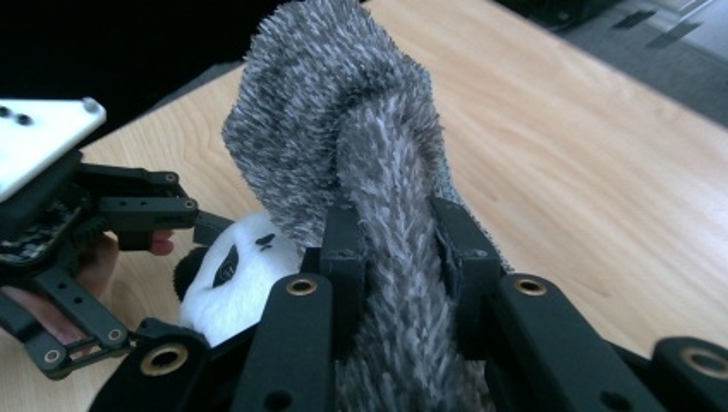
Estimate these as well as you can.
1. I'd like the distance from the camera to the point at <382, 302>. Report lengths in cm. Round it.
Approximately 8 cm
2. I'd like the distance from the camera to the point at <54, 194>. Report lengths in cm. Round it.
Approximately 18 cm
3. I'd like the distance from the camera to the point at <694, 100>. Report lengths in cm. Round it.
Approximately 112 cm
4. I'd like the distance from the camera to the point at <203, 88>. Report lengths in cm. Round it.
Approximately 41 cm
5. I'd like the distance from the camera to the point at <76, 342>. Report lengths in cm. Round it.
Approximately 17 cm
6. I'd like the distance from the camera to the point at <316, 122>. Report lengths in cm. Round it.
Approximately 11 cm
